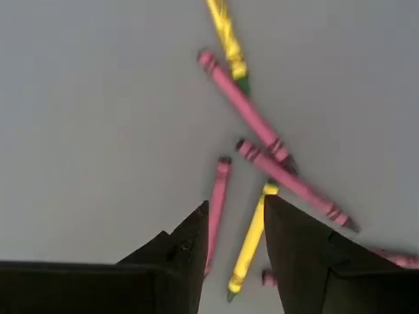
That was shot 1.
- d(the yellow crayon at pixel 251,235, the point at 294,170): 0.049 meters
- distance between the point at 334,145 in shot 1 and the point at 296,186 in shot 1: 0.034 meters
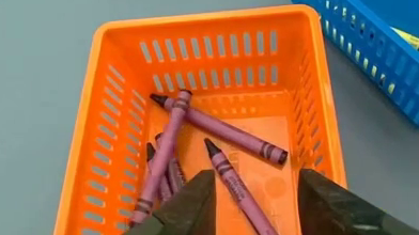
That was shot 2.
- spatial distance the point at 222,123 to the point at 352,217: 0.133 meters
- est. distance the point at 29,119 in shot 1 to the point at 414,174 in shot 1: 0.252 meters
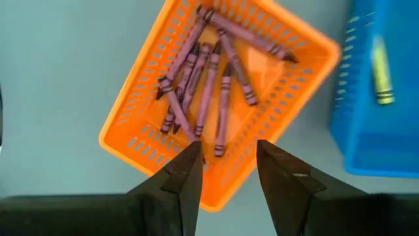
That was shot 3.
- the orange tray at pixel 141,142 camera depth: 0.192 meters
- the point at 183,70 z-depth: 0.194 meters
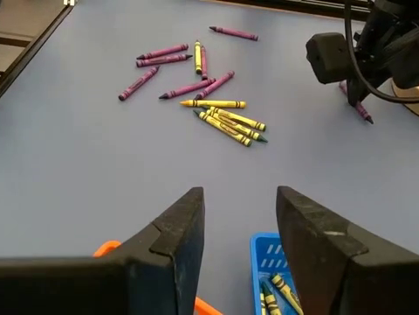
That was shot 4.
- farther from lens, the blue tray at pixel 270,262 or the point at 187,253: the blue tray at pixel 270,262
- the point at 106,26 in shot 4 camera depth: 0.502 meters
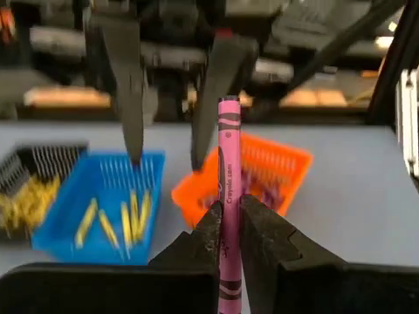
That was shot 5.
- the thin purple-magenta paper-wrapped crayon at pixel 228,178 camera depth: 0.100 meters
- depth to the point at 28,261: 0.304 meters
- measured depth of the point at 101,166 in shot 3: 0.235 meters
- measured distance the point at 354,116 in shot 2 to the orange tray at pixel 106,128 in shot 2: 0.137 meters
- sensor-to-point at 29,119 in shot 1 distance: 0.194 meters
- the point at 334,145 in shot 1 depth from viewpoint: 0.171 meters
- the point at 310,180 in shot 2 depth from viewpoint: 0.096 meters
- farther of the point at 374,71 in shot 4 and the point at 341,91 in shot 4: the point at 341,91 in shot 4
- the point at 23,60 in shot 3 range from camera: 0.214 meters
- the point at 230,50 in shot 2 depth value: 0.188 meters
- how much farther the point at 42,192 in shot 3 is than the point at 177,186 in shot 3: 0.189 meters
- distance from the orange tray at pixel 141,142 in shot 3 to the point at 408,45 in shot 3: 0.243 meters
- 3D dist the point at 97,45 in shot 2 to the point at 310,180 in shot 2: 0.130 meters
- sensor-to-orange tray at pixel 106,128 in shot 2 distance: 0.174 meters
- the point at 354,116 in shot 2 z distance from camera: 0.198 meters
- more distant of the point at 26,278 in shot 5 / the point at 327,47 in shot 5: the point at 327,47 in shot 5
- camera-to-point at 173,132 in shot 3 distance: 0.213 meters
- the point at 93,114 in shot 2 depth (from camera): 0.166 meters
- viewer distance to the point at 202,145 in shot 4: 0.354 meters
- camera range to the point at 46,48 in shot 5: 0.165 meters
